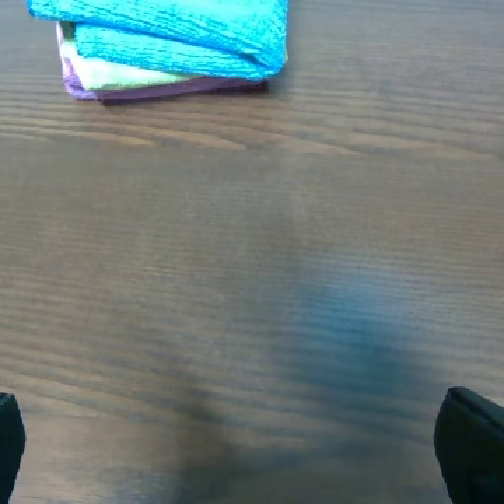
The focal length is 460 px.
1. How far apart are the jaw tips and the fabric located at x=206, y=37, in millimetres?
Roughly 247 millimeters
